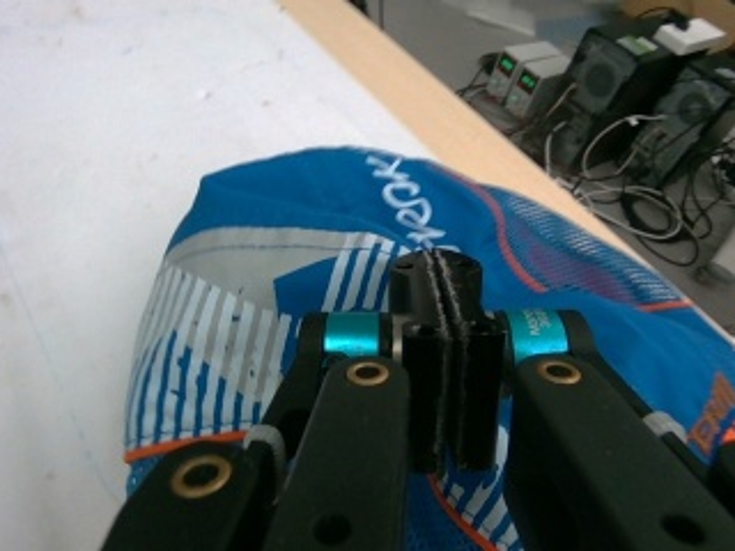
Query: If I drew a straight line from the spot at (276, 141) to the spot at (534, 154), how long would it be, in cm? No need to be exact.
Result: 129
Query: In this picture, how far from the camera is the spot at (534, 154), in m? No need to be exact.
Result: 1.41
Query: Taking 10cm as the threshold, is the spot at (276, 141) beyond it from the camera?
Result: Yep.
